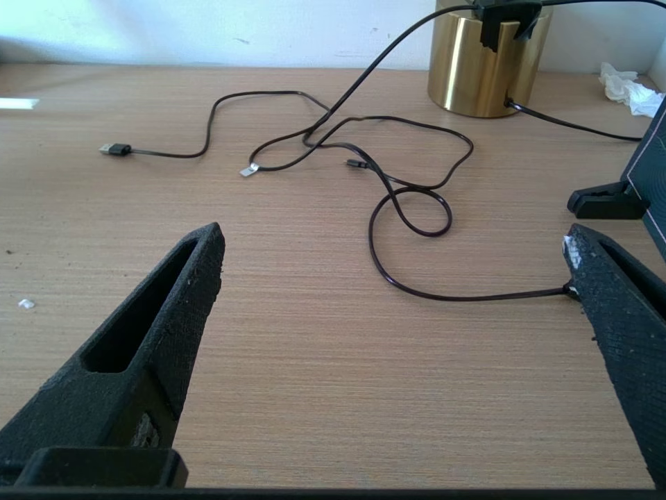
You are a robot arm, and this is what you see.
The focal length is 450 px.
[request] Under 48 mm from the camera, pixel (629,351)?
[reply] No
[request] Depth of pixel (1,271) from the viewer? Answer in a sentence.
[reply] That's 362 mm.
[request] which one closer to camera, pixel (174,362) or pixel (277,125)? Answer in a sentence.
[reply] I'd say pixel (174,362).
[request] Which is nearer in depth, pixel (311,135) or pixel (23,59)? Tell me briefly.
[reply] Pixel (311,135), it seems.
[request] How far is pixel (476,71) from me, looking through this camera? Tell me briefly.
[reply] 450 mm from the camera.
[request] Straight-line distance, pixel (311,135) to pixel (1,271)? Tell me briefly.
[reply] Roughly 297 mm in a straight line.
[request] How far is pixel (629,351) to pixel (277,125)? Tell me briefly.
[reply] Roughly 450 mm in a straight line.
[request] Pixel (476,71) is how far from pixel (174,362)? Tell me briefly.
[reply] ~455 mm
